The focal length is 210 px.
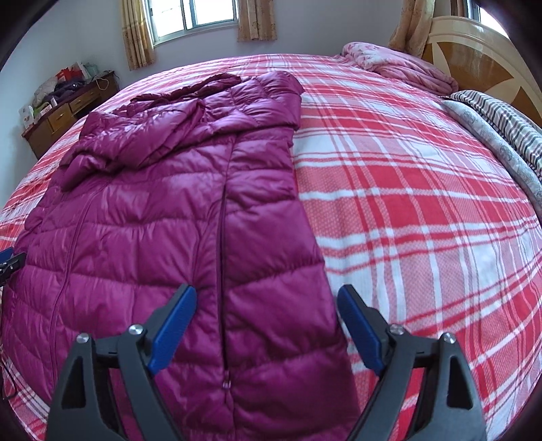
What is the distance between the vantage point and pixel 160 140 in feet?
0.567

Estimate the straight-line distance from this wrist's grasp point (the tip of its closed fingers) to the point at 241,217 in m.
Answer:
0.049

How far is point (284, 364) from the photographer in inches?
3.41

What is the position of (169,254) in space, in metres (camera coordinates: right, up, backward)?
(-0.060, -0.014, -0.121)

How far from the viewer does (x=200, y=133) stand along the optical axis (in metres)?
0.193

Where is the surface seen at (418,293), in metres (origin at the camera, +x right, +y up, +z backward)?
(0.102, -0.040, -0.105)

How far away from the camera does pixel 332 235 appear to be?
13.4 cm

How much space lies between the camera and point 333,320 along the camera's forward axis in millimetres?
94

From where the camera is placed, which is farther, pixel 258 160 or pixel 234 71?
pixel 234 71

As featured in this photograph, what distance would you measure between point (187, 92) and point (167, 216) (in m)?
0.323

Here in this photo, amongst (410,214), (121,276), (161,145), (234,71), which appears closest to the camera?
(121,276)

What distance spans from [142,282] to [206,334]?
54mm

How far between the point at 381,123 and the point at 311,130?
0.125m

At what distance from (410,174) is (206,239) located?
19.8 centimetres

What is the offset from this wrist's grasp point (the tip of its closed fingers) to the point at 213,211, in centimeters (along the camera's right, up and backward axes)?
(-3.6, 5.1, -0.8)

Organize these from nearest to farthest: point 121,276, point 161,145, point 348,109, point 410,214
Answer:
point 121,276 < point 410,214 < point 161,145 < point 348,109

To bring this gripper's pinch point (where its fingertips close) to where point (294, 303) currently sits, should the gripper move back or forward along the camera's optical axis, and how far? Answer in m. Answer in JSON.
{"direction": "back", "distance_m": 0.031}

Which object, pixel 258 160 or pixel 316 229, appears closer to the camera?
pixel 316 229

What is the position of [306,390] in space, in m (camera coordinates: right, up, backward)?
(0.020, -0.076, -0.078)

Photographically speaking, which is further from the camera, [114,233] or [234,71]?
[234,71]

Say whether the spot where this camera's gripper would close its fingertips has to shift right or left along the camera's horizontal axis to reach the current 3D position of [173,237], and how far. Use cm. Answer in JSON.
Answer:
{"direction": "left", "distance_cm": 6.1}

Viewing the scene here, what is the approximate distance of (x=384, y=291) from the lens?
0.108m

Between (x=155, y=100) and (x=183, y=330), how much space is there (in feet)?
1.396

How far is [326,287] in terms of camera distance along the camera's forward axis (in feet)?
0.341

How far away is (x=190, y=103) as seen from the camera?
20.1 cm

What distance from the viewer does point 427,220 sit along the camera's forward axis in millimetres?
134

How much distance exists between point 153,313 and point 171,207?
8.6 centimetres
